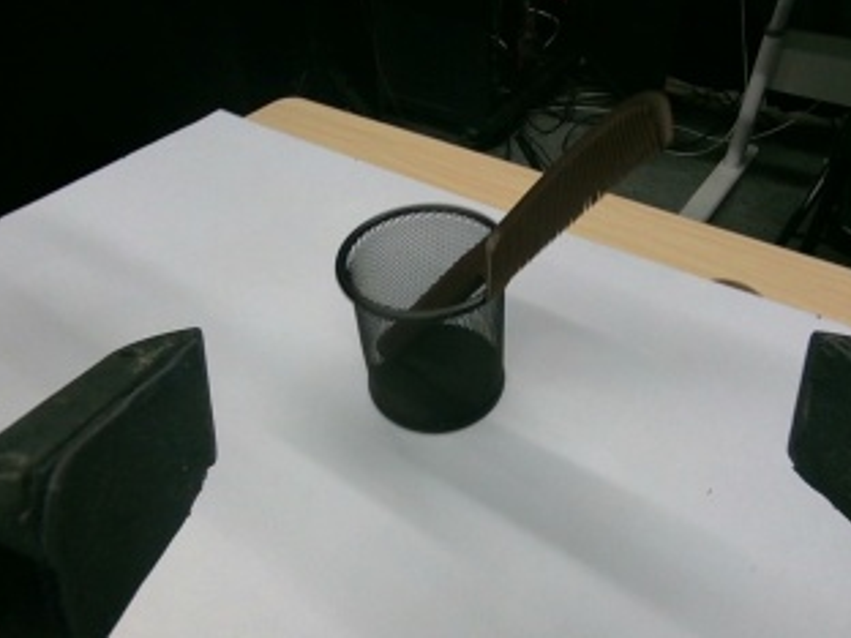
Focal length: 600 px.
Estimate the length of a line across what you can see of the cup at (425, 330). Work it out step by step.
Real size: about 12.4 cm
Endpoints: (408, 209), (440, 430)
Apparent size = sqrt((440 - 408)^2 + (430 - 209)^2) = 223 px
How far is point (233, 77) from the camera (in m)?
1.53
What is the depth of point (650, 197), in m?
1.62
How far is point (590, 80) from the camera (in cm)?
207.4
